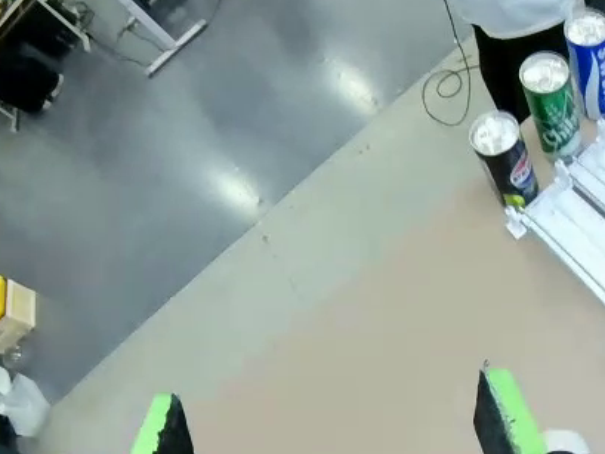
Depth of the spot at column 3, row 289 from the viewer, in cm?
About 246 centimetres.
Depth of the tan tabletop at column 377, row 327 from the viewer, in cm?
About 61 centimetres.
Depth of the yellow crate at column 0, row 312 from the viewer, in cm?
About 238 centimetres.
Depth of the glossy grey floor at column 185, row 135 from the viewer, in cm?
About 258 centimetres.
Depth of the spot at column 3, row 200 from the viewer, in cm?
About 350 centimetres.
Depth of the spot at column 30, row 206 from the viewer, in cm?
About 320 centimetres.
